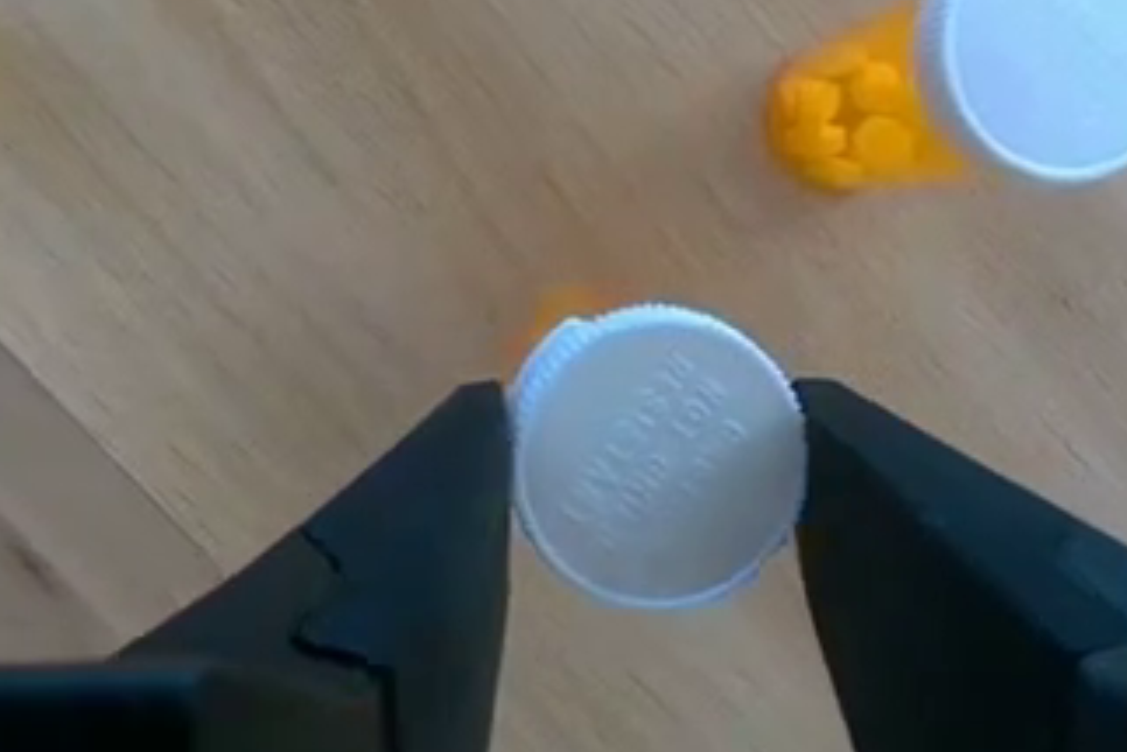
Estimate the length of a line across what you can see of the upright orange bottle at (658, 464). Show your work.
True span ≈ 2.7 cm
Edge pixels: (658, 302), (658, 606)
Span in pixels = 606 - 302 = 304 px
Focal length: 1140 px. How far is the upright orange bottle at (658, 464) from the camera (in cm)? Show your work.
Distance = focal length * true span / span in pixels = 1140 * 2.7 / 304 = 10.1 cm
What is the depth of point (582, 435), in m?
0.100
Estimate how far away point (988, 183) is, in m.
0.175
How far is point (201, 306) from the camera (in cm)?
15.9
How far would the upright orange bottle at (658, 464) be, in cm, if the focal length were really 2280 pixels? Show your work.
Distance = focal length * true span / span in pixels = 2280 * 2.7 / 304 = 20.2 cm
